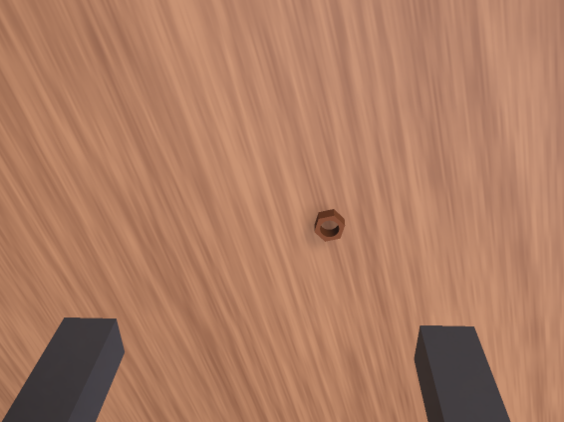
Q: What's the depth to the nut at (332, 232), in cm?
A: 23.8 centimetres
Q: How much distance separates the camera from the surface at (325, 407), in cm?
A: 30.2 centimetres
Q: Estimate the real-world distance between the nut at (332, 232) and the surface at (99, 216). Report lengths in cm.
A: 11.4 centimetres
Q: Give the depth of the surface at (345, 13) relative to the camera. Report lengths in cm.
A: 19.3 centimetres
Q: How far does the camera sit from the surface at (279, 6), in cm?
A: 19.3 centimetres
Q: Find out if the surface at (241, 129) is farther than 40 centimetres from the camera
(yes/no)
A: No
